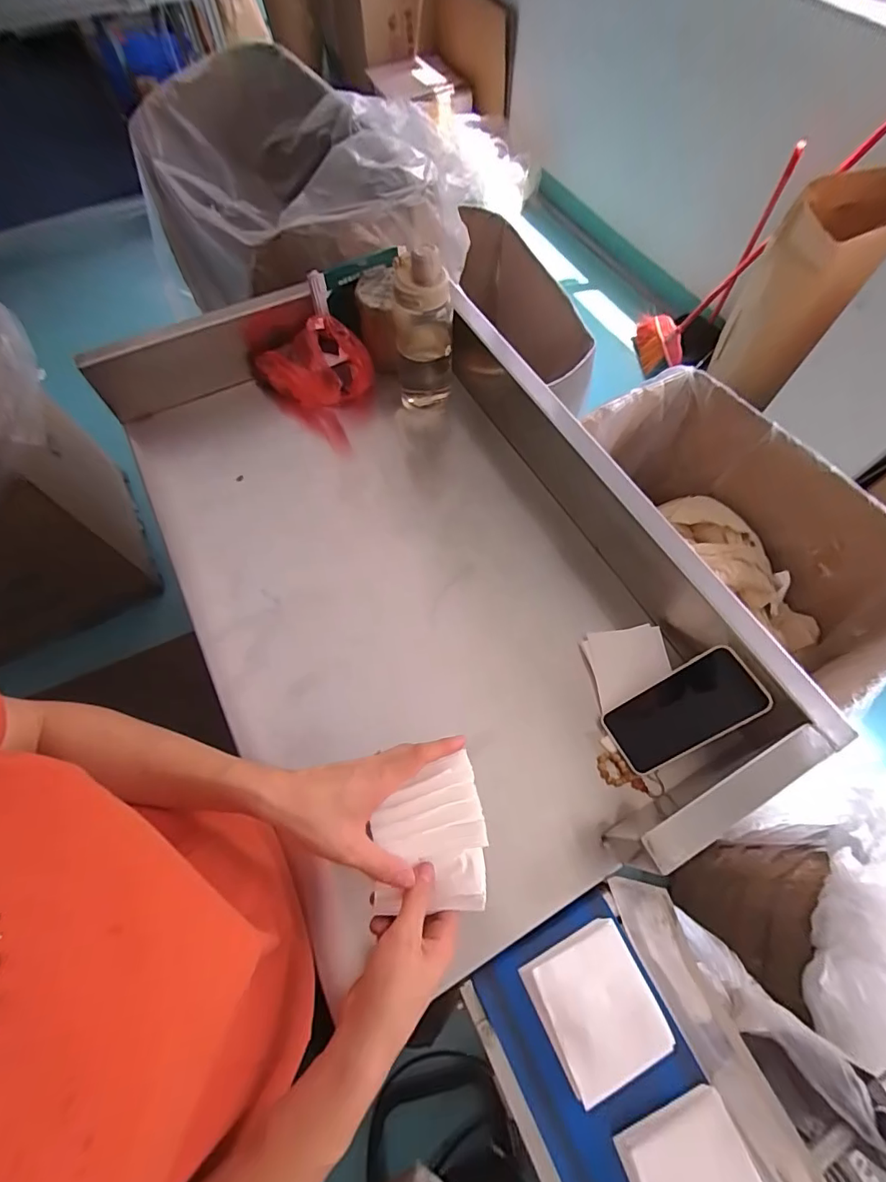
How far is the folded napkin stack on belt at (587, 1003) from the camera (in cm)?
40.9
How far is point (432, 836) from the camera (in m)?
0.398
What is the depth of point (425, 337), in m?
0.616
